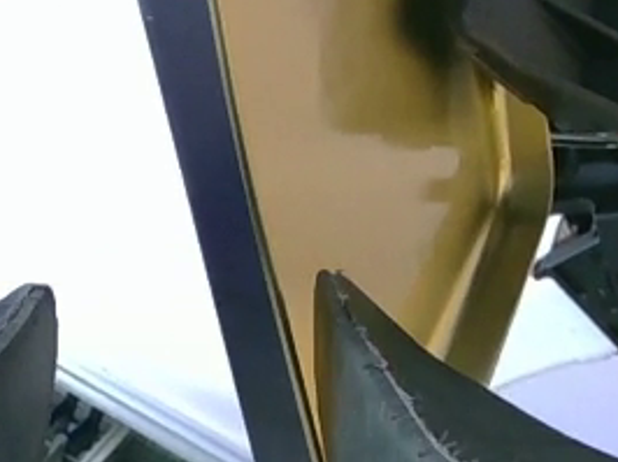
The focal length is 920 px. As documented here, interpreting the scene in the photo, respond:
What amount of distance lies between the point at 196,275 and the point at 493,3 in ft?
2.382

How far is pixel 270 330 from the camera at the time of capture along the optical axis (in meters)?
0.157

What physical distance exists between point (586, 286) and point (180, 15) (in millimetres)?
303

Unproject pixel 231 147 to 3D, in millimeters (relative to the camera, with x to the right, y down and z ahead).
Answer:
(-12, -13, 143)

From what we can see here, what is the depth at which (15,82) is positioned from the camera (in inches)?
35.93

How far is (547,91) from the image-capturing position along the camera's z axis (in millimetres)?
251

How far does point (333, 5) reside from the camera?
0.184 metres

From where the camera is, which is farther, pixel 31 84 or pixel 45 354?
pixel 31 84

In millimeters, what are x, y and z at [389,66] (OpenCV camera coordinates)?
(18, -38, 213)

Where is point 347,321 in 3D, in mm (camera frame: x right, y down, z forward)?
(5, 12, 122)

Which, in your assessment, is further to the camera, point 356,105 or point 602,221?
point 602,221

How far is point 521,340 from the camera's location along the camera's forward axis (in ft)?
1.442

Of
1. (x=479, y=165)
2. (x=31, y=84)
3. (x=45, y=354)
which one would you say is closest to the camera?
(x=45, y=354)

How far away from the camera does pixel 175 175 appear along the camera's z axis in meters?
0.893

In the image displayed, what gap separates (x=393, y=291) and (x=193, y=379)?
0.787m

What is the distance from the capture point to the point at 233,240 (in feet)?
0.494

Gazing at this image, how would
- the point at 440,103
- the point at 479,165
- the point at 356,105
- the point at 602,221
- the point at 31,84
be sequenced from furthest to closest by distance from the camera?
the point at 31,84, the point at 602,221, the point at 479,165, the point at 440,103, the point at 356,105

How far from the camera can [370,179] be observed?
0.206m

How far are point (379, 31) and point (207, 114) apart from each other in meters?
0.078

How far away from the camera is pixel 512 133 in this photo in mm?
296

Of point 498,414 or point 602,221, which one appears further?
point 602,221

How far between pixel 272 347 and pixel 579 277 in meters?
0.266

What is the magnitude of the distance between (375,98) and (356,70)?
0.011m
